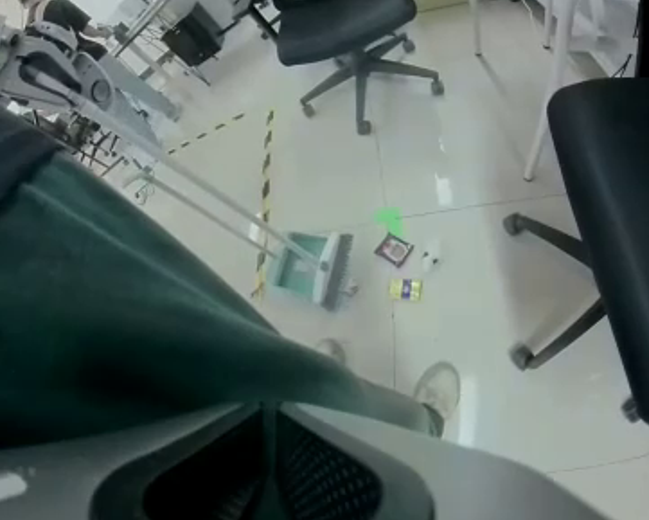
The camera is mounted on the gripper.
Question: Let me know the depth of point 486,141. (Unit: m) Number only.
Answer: 0.921

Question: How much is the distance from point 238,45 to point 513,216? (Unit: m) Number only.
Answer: 2.652

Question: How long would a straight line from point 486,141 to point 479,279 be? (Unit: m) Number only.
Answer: 0.521

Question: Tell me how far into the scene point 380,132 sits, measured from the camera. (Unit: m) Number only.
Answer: 1.118

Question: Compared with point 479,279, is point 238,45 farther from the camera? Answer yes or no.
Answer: yes

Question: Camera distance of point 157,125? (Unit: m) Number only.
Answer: 2.222

